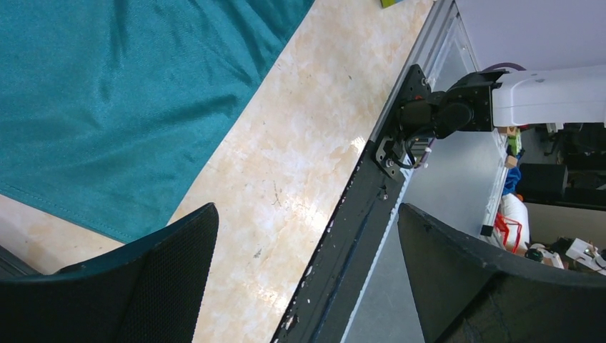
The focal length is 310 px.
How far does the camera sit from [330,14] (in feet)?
1.292

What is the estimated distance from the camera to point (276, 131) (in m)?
0.347

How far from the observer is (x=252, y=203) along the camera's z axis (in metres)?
0.332

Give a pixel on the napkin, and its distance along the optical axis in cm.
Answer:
(121, 93), 24.2 cm

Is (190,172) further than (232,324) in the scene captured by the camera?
No

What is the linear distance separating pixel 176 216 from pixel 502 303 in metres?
0.265

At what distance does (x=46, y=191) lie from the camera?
0.215 m

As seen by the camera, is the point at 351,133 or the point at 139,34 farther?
the point at 351,133

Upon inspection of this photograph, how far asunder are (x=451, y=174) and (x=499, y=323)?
645 mm

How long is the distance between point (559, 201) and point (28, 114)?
4.676 m

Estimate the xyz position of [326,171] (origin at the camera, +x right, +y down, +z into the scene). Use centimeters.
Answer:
(2.4, 0.0, 40.5)

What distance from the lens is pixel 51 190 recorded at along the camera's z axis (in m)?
0.217

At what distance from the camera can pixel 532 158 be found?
410.2cm

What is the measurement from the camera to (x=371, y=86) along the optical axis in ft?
1.503

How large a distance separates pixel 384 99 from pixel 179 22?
12.52 inches

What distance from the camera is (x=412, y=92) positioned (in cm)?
51.9

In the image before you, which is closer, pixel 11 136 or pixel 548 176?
pixel 11 136

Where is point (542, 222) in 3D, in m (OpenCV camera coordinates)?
(2.890, 0.628, 3.760)
